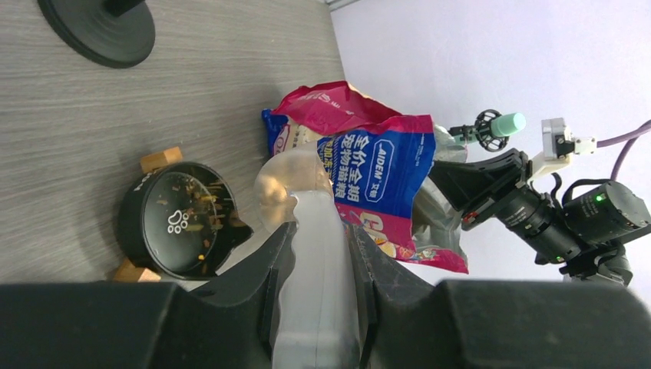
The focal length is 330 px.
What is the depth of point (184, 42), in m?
0.446
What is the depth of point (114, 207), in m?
0.337
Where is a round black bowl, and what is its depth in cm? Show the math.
Position in the image: (182, 228)
Edge pixels: (142, 266), (220, 177)
Size in pixels = √((220 - 142)² + (266 - 177)²) = 118 px
Actual size ≈ 12.9 cm
Depth = focal length · actual size / size in pixels = 330 · 12.9 / 118 = 36.1 cm
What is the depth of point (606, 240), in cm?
38.6
